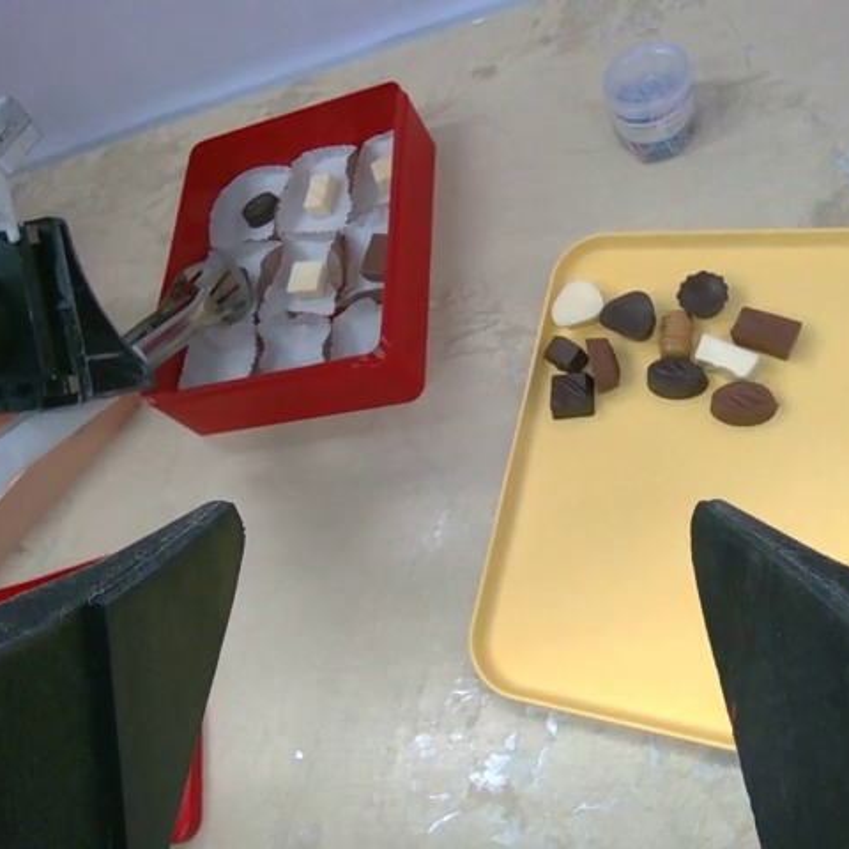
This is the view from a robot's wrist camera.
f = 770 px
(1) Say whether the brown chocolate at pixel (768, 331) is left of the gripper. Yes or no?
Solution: no
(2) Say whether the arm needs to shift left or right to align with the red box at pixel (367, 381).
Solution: left
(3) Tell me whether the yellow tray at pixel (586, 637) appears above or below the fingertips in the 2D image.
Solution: below
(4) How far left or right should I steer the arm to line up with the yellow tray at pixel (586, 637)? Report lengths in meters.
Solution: 0.065 to the right
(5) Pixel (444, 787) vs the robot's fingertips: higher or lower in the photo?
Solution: lower
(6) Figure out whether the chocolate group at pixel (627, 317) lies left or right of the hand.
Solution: right
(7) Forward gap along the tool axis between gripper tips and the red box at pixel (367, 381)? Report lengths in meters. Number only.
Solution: 0.265
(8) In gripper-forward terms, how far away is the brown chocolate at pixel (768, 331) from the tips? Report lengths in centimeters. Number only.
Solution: 24.4
